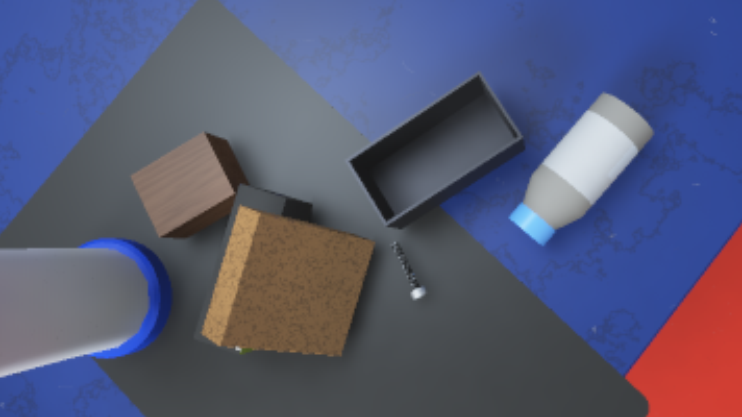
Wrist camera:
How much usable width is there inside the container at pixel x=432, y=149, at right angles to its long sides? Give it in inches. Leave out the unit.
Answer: 1.9
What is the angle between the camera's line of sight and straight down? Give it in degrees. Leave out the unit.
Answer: 14
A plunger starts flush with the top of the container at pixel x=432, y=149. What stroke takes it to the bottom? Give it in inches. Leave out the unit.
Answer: 2.0
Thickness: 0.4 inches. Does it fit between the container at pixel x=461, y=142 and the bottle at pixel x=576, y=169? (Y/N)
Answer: Y
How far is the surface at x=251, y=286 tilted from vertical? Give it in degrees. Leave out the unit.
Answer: 34
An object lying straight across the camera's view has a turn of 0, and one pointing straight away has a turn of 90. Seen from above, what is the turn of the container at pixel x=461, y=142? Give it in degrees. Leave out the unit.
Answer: 32
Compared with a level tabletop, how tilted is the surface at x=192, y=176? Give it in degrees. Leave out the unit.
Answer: 0
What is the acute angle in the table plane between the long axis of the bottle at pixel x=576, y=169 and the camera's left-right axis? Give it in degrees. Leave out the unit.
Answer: 49
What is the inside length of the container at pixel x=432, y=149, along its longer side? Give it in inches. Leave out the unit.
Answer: 4.0
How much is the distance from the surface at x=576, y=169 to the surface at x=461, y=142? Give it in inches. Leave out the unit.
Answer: 3.6
